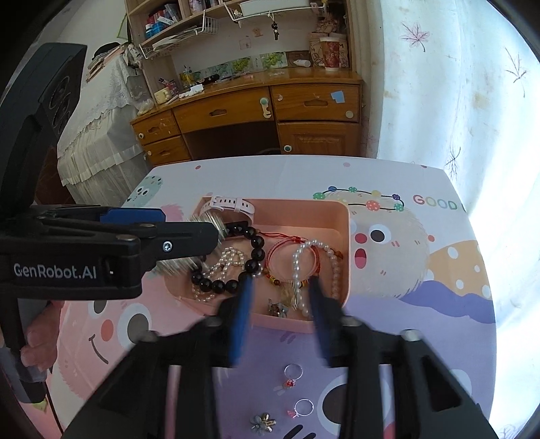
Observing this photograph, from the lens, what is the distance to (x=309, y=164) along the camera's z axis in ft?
1.124

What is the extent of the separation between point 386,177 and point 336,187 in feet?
0.304

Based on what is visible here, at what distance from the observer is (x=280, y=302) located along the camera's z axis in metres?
0.199

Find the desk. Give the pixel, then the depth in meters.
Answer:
(256, 111), 0.750 meters

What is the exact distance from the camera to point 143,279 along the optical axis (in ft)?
0.803

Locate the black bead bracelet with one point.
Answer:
[249, 261]

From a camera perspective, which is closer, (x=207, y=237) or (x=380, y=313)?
(x=207, y=237)

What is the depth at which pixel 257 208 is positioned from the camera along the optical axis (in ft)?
0.796

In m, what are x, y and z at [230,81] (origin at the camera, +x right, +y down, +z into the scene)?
(-0.237, -0.741, 0.800)

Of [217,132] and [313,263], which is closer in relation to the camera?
[313,263]

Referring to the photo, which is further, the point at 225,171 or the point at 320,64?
the point at 320,64

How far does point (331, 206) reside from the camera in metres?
0.219

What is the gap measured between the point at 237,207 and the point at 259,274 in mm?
77

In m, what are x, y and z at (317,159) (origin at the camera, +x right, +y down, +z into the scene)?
(0.069, -0.130, 0.350)

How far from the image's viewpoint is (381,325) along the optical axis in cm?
16.9

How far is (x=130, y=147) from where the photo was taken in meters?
0.979

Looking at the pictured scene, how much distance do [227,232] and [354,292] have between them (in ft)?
0.526

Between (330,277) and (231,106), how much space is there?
0.830 metres

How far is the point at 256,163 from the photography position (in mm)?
368
